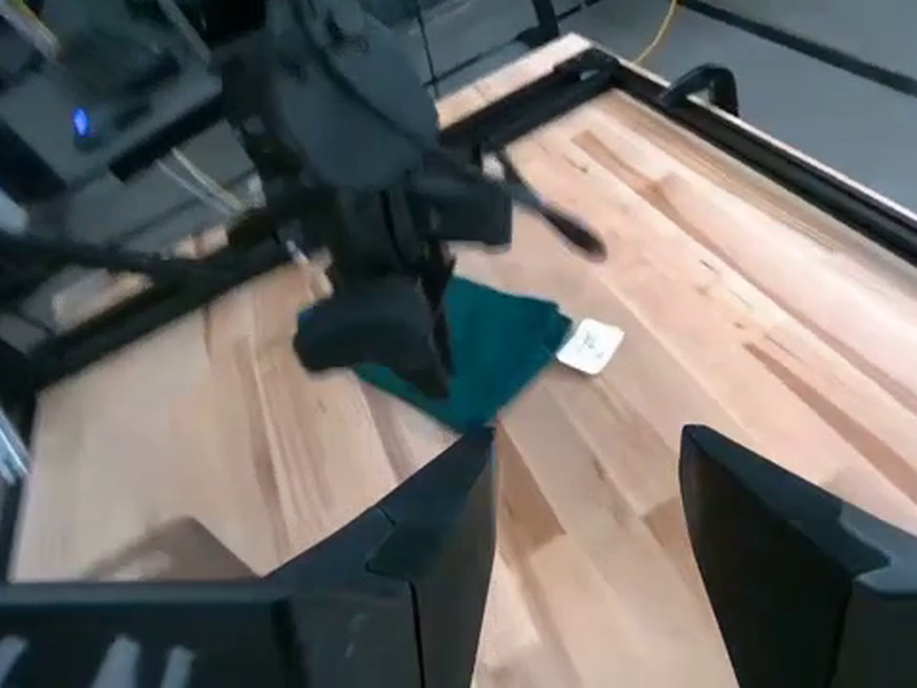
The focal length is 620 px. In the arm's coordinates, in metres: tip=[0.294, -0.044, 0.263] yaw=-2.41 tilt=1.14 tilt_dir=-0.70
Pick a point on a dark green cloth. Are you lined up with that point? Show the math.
Dark green cloth: at (509, 327)
Spot straight below the gripper: below the image
Offset right in the image ≈ -0.111 m
Offset up in the image ≈ 0.299 m
Image right, in the arm's axes = (cos(yaw), sin(yaw)) = (cos(-2.41), sin(-2.41)) = (-0.744, -0.668)
Image up, in the arm's axes = (-sin(yaw), cos(yaw)) = (0.668, -0.744)
Move = offset right * image right + offset up * image up = -0.111 * (-0.744, -0.668) + 0.299 * (0.668, -0.744) = (0.282, -0.148) m
Target = tip + move = (0.294, -0.044) + (0.282, -0.148) = (0.576, -0.192) m
Distance to move = sqrt(0.282^2 + (-0.148)^2) = 0.318 m
Lined up (within 0.02 m)? 0.318 >= 0.02, so no
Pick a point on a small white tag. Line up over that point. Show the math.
Small white tag: at (589, 350)
Spot straight below the gripper: below the image
Offset right in the image ≈ -0.049 m
Offset up in the image ≈ 0.270 m
Image right, in the arm's axes = (cos(yaw), sin(yaw)) = (cos(-2.41), sin(-2.41)) = (-0.744, -0.668)
Image up, in the arm's axes = (-sin(yaw), cos(yaw)) = (0.668, -0.744)
Move = offset right * image right + offset up * image up = -0.049 * (-0.744, -0.668) + 0.270 * (0.668, -0.744) = (0.217, -0.168) m
Target = tip + move = (0.294, -0.044) + (0.217, -0.168) = (0.511, -0.212) m
Distance to move = sqrt(0.217^2 + (-0.168)^2) = 0.274 m
Lined up to begin with (within 0.02 m)? 0.274 >= 0.02, so no
